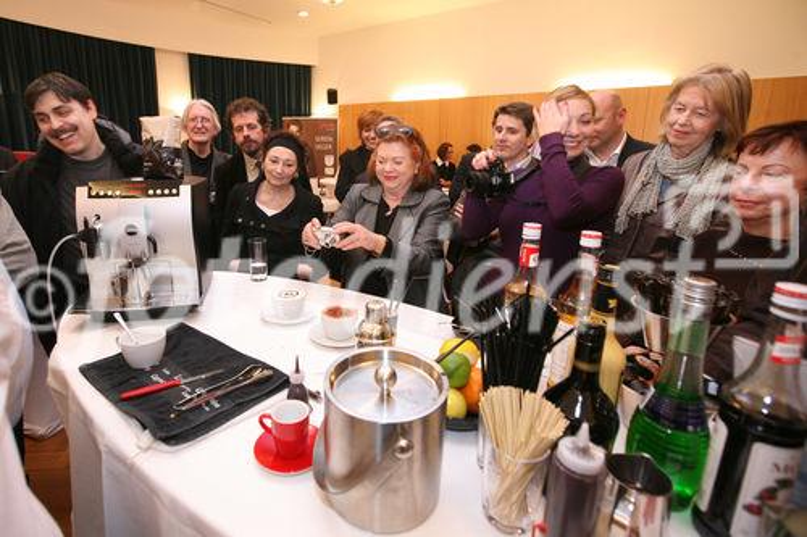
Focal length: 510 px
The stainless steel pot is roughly 145 mm across.
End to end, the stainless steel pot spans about 220 mm.
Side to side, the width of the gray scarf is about 322 mm.
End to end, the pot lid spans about 142 mm.
